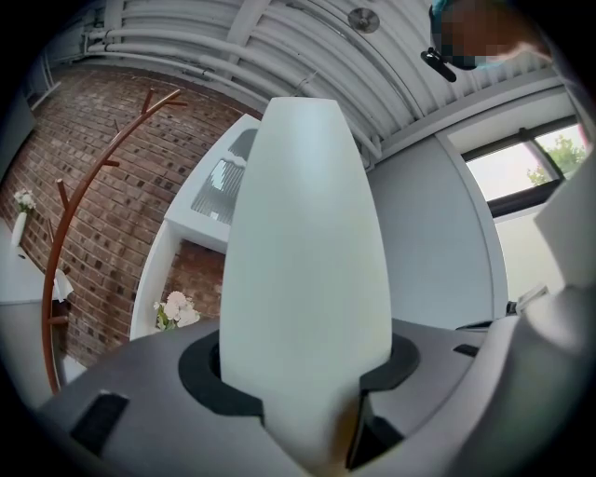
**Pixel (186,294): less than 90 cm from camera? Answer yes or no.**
yes

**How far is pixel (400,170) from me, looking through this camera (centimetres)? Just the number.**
119.8

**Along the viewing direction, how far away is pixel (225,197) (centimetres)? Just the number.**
45.3

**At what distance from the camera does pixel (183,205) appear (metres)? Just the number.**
0.366

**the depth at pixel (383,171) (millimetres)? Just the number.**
1390

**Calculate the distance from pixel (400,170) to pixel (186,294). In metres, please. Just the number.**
1.983

